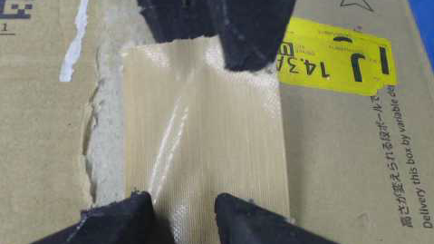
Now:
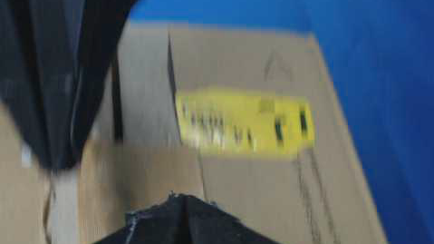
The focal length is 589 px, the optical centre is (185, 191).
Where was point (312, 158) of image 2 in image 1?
[392, 97]
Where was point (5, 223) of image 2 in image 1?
[39, 143]
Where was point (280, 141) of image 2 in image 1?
[357, 75]
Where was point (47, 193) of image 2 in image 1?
[89, 115]
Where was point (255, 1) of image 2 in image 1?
out of view
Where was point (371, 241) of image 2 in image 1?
out of view
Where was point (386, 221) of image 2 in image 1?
out of view
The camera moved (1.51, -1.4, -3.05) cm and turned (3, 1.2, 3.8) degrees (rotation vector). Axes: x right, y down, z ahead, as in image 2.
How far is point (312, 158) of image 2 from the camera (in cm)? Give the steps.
Match in image 1: (392, 97)
Lens distortion: small
Corrected for the turn = (392, 97) rotated by (-3, -1.2, -3.8) degrees = (371, 116)
Disparity in x = 371 - 312 = 59 px
Pixels from centre = 371 - 185 = 186 px
Depth = (focal length × move right - pixels from centre × move ahead) / disparity = (589 × 1.51 - 186 × (-3.05)) / 59 = (889.39 - (-567.3)) / 59 = 1456.69 / 59 = 24.7 cm
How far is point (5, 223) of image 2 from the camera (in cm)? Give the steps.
Match in image 1: (39, 143)
Lens distortion: small
Corrected for the turn = (39, 143) rotated by (-3, -1.2, -3.8) degrees = (24, 184)
Disparity in y = 184 - 223 = -39 px
Pixels from centre = 184 - 191 = -7 px
Depth = (focal length × move down - pixels from centre × move ahead) / disparity = (589 × (-1.4) - (-7) × (-3.05)) / (-39) = (-824.6 - 21.35) / (-39) = -845.95 / (-39) = 21.7 cm
